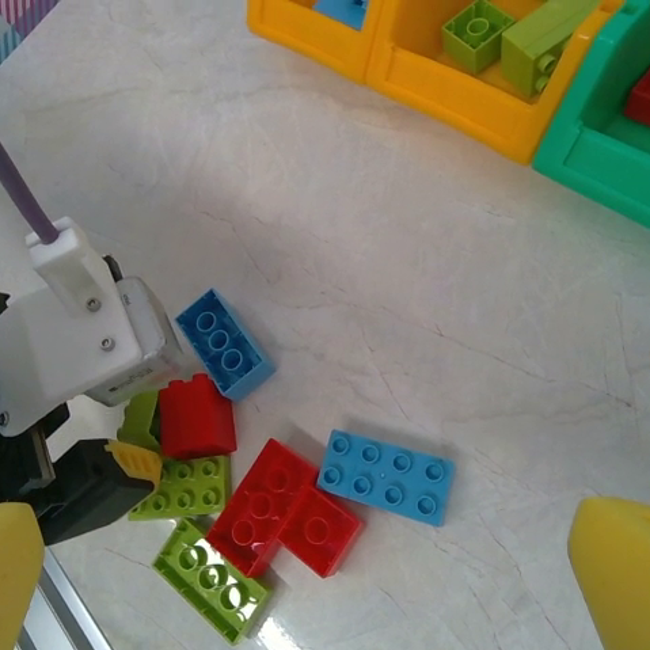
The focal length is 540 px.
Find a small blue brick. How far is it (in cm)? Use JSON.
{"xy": [399, 481], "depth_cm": 26.0}
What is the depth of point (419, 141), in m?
0.34
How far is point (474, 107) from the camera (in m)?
0.30
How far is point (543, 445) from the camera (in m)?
0.26
